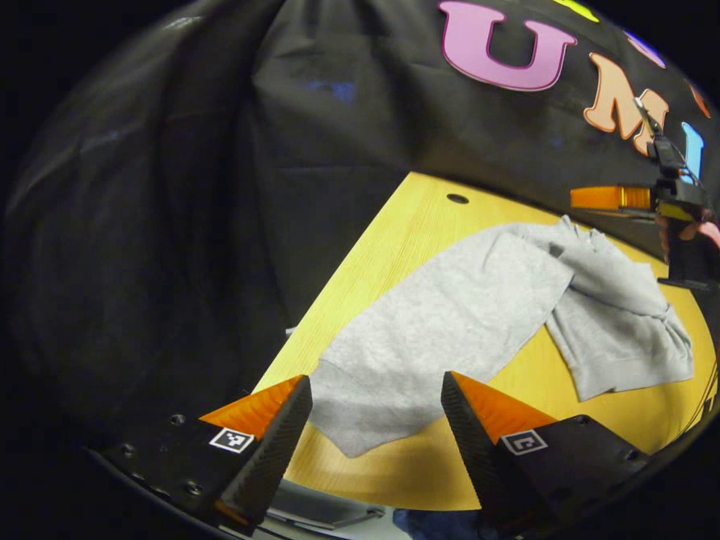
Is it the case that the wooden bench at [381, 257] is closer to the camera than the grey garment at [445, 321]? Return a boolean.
False

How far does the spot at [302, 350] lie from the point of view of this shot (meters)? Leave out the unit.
0.227

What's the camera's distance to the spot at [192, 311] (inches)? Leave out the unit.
17.6

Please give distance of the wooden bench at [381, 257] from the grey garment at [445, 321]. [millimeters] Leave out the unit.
138

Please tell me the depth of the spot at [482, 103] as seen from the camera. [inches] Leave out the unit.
16.7

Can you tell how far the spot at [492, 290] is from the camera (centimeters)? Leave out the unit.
28.4

